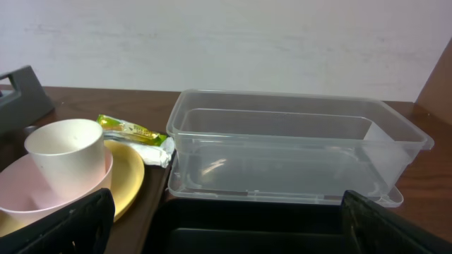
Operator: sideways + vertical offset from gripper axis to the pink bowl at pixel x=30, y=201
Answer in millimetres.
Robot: 234 millimetres left / 126 millimetres down
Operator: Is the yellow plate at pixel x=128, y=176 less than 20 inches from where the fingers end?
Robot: Yep
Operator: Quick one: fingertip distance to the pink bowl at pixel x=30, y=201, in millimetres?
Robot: 299 millimetres
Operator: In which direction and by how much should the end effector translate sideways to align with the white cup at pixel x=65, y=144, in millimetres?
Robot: 195 millimetres left
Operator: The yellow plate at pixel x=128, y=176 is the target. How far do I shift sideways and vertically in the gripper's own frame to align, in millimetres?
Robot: 132 millimetres left / 122 millimetres down
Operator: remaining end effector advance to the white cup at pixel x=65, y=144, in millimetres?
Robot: 171 millimetres
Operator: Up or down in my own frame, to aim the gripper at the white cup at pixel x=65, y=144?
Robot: Down
